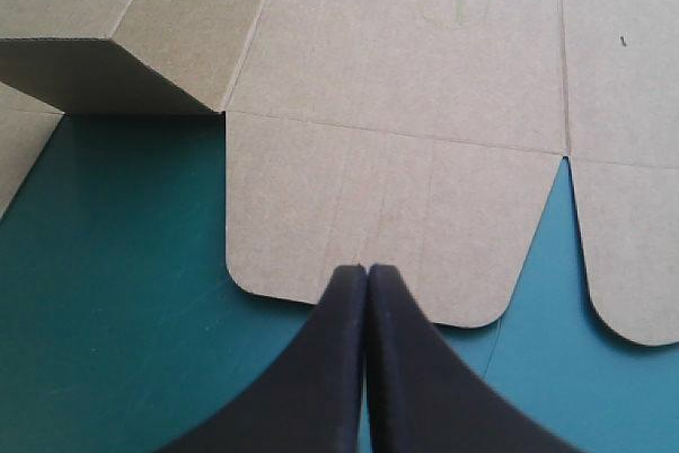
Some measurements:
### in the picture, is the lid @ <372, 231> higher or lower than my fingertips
higher

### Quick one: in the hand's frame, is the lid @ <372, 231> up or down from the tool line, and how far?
down 55 millimetres

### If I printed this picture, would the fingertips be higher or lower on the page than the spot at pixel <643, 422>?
higher

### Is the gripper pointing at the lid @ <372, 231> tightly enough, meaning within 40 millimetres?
no

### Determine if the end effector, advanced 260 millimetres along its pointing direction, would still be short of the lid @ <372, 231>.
no

